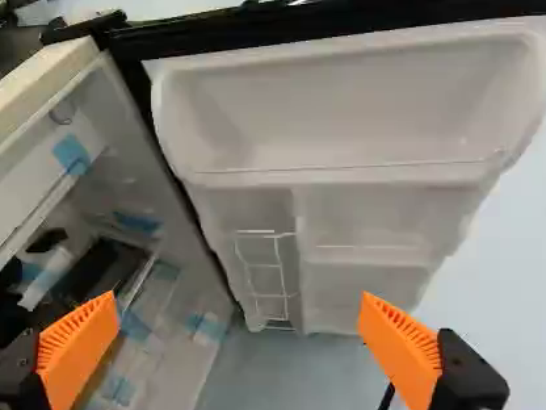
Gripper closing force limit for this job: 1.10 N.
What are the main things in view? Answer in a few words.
open mini fridge, blue tape, orange gripper fingers
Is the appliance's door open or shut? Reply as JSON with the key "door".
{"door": "open"}
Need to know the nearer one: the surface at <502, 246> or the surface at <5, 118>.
surface at <5, 118>
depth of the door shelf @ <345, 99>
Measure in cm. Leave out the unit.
36.3
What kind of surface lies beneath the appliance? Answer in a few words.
a plain, pale bluish-grey floor
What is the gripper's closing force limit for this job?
The gripper's closing force limit is 1.10 N.
